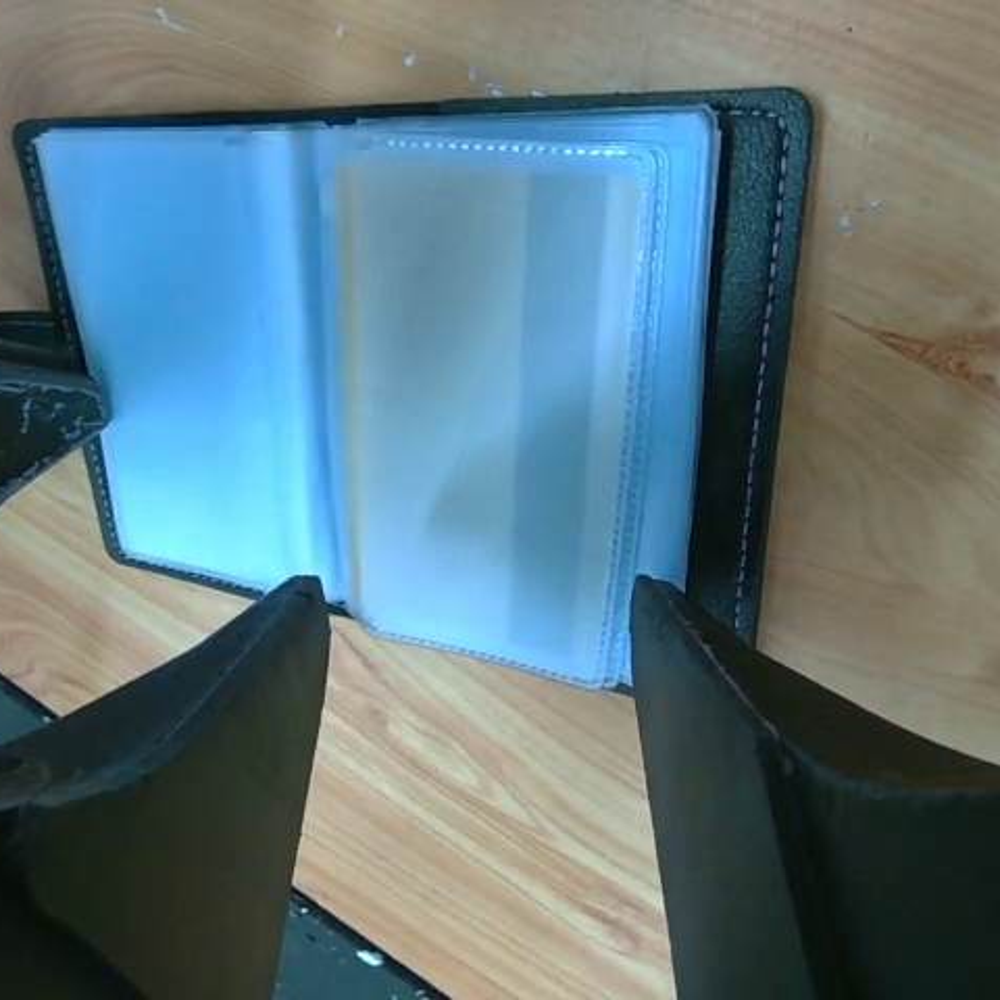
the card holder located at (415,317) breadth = 9.9 cm
